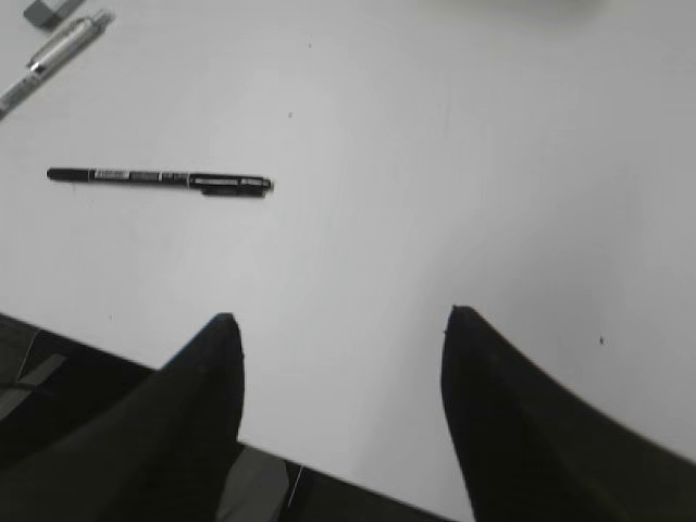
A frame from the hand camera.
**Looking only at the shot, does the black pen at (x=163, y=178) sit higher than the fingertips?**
Yes.

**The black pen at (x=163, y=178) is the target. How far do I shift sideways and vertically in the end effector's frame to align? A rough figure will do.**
You'd move 0.11m left and 0.03m down.

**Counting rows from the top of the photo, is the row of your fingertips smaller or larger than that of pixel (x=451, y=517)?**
The row number is smaller for the fingertips.

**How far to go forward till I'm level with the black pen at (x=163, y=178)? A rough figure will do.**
0.22m or so.

